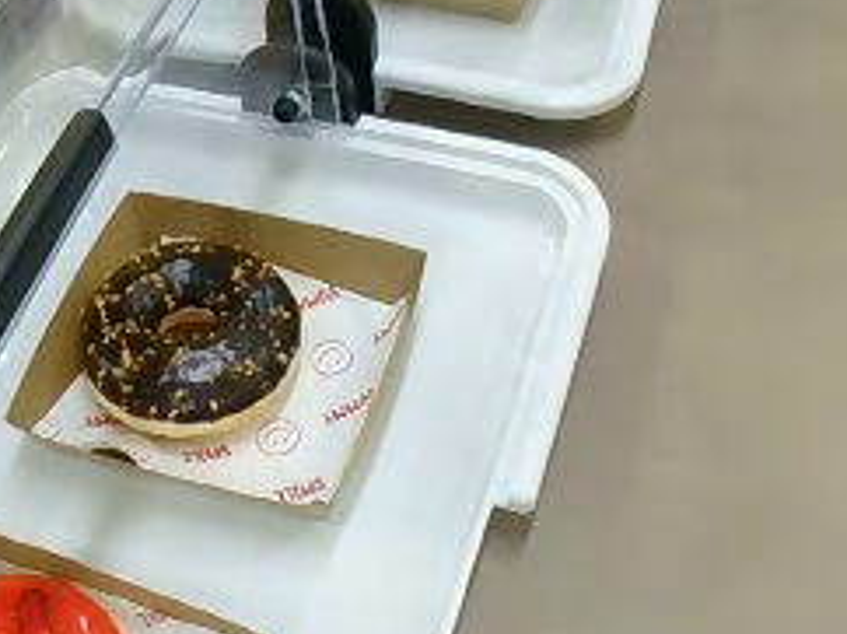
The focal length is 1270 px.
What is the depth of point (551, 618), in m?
0.475
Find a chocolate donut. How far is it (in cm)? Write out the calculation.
Position in the image: (194, 324)
Opposite edges: (82, 338), (299, 338)
Size in the image = 299 - 82 = 217 px
Real size ≈ 9.0 cm
Depth = focal length × real size / size in the image = 1270 × 9.0 / 217 = 52.7 cm
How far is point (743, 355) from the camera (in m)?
0.526
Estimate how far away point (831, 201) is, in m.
0.563
